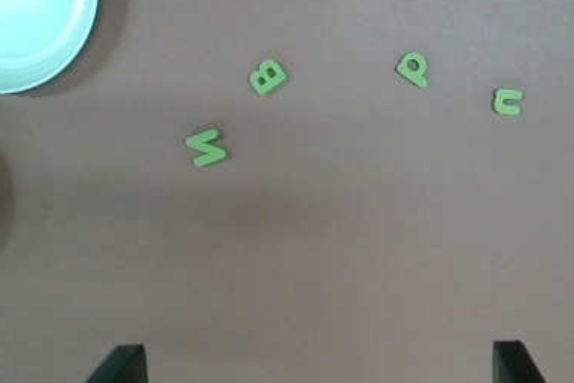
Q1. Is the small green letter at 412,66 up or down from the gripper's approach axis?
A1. up

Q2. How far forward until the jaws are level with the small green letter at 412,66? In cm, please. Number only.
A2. 40.0

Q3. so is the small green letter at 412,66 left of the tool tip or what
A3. No.

